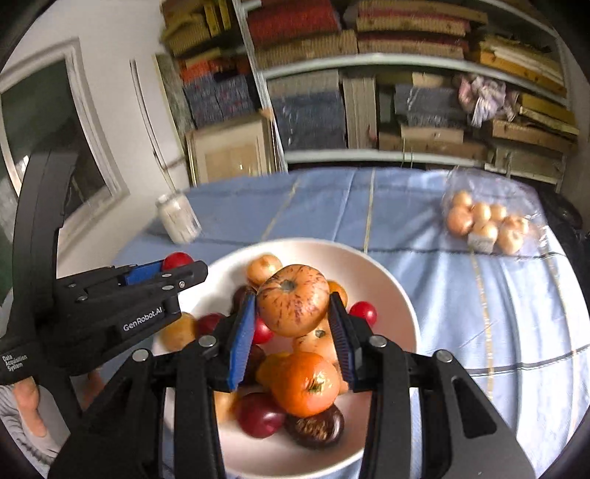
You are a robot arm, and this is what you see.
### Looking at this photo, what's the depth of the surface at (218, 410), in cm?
13.0cm.

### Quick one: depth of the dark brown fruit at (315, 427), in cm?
11.9cm.

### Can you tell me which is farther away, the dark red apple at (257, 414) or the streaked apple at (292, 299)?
The dark red apple.

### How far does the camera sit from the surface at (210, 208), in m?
0.477m.

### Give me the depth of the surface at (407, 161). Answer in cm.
100.1cm.

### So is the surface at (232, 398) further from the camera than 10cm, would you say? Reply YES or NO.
YES.

